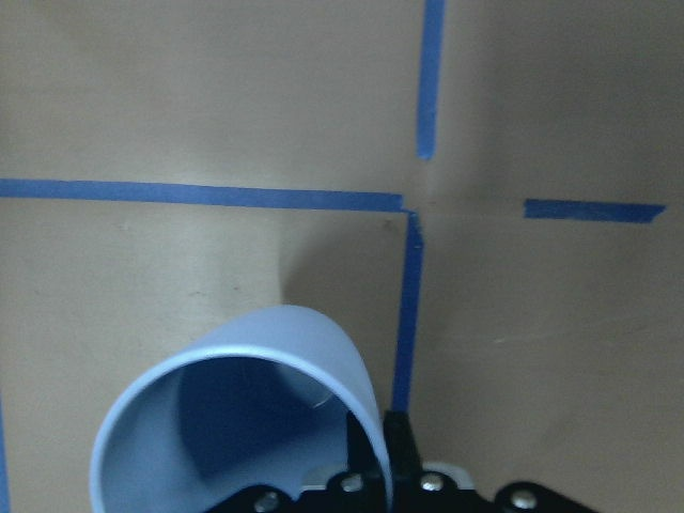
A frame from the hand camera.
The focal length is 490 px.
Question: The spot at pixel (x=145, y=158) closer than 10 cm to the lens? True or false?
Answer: False

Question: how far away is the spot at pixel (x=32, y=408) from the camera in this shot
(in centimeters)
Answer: About 28.9 cm from the camera.

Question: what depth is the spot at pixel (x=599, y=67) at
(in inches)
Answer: Approximately 9.6 in.

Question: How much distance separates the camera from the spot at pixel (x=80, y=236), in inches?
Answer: It's roughly 10.5 in from the lens.

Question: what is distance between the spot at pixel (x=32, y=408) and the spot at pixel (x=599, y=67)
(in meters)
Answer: Approximately 0.362 m.

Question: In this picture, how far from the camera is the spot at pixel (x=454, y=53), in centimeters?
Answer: About 24.4 cm.

